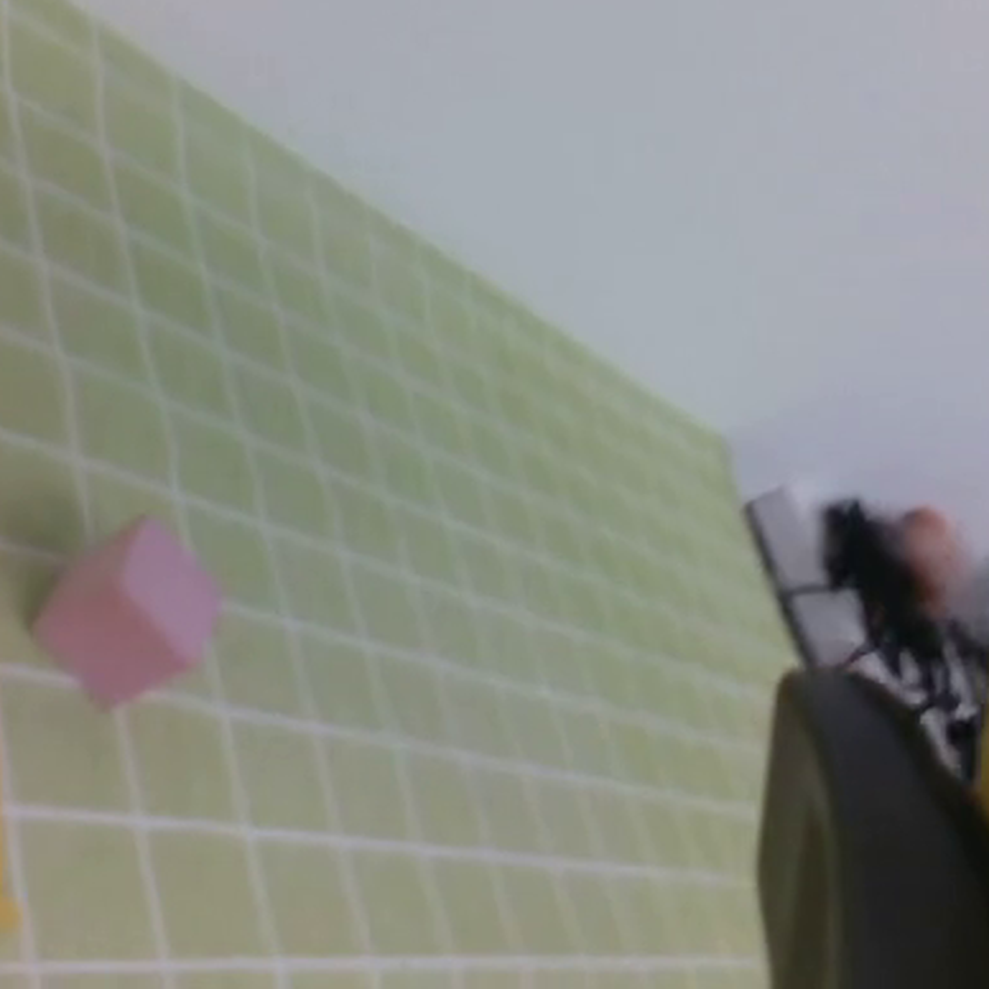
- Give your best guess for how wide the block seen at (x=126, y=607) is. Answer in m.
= 0.049
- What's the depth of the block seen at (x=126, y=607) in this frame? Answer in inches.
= 16.8
